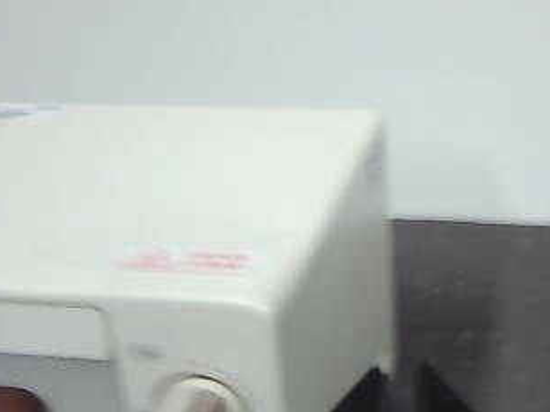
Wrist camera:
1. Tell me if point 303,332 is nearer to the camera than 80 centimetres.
yes
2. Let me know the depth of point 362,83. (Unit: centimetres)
roughly 72.3 centimetres
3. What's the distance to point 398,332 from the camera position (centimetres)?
roughly 60.3 centimetres
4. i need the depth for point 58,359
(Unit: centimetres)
roughly 31.9 centimetres
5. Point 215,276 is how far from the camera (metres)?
roughly 0.299 metres
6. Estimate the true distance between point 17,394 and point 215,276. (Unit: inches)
roughly 6.4 inches
